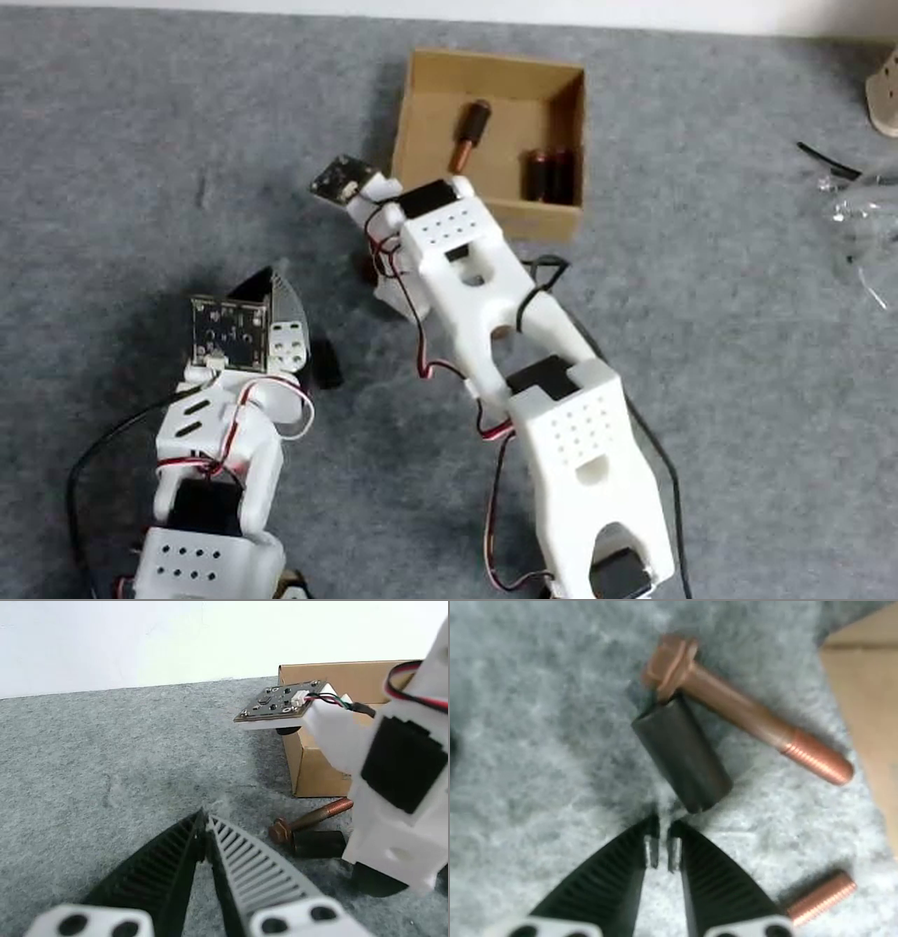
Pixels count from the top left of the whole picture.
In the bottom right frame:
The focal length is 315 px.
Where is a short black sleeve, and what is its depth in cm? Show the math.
Pixel: (682, 751)
Endpoints: (652, 704), (715, 803)
Size in pixels = √((715 − 652)² + (803 − 704)²) = 117 px
True size ≈ 3.5 cm
Distance from the camera = focal length × true size ÷ size in pixels = 315 × 3.5 ÷ 117 = 9.4 cm
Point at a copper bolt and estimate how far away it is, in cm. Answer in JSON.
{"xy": [730, 707], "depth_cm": 8.4}
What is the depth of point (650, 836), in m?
0.101
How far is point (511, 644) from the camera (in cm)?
8.0
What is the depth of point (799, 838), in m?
0.104
